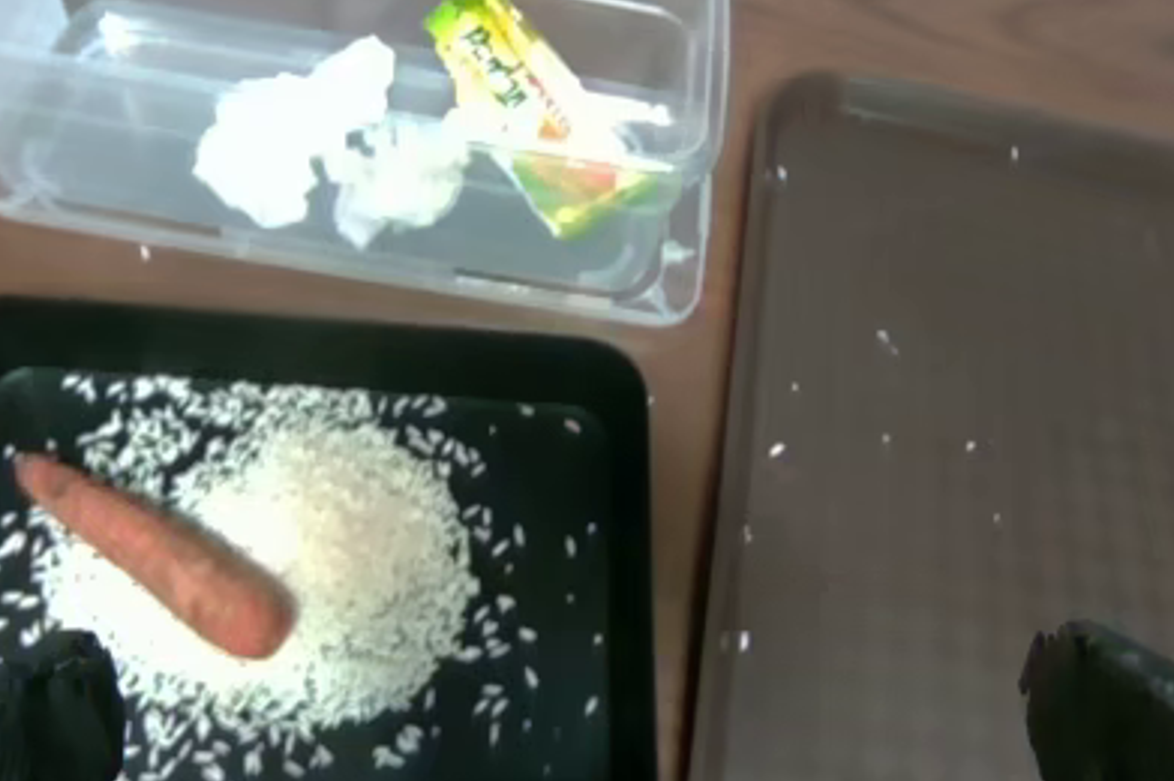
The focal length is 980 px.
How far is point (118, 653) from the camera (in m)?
0.342
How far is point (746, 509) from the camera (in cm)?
39.9
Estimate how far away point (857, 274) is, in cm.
47.0
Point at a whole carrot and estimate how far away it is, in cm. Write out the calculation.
Pixel: (157, 554)
Edges: (132, 577), (177, 514)
Size in pixels = √((177 − 132)² + (577 − 514)²) = 77 px
True size ≈ 2.7 cm
Distance = focal length × true size ÷ size in pixels = 980 × 2.7 ÷ 77 = 34.4 cm
